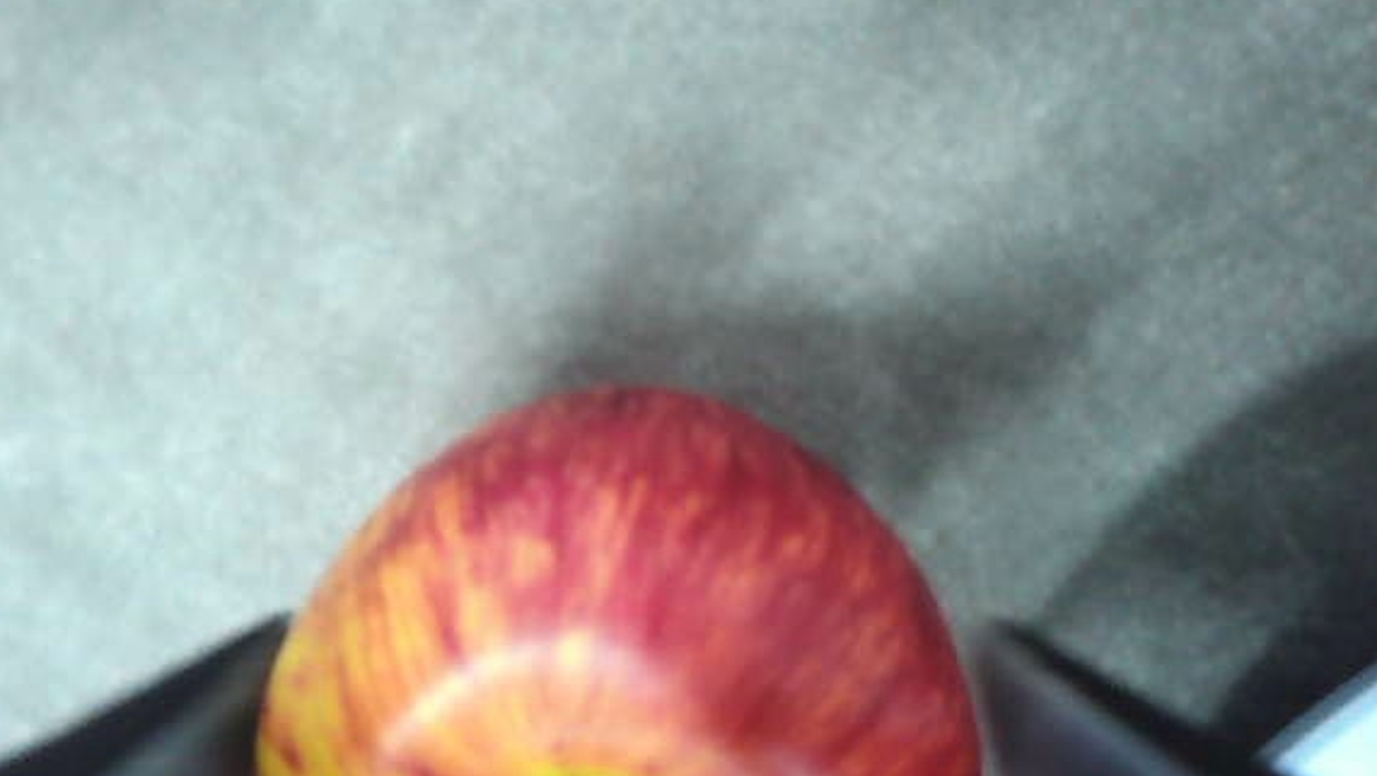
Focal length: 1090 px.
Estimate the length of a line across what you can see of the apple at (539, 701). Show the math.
Real size ~ 6.5 cm
Endpoints: (266, 701), (972, 701)
Size in pixels = 972 - 266 = 706 px
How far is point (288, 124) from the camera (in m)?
0.148
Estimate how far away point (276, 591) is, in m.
0.162
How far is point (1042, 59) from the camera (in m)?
0.137
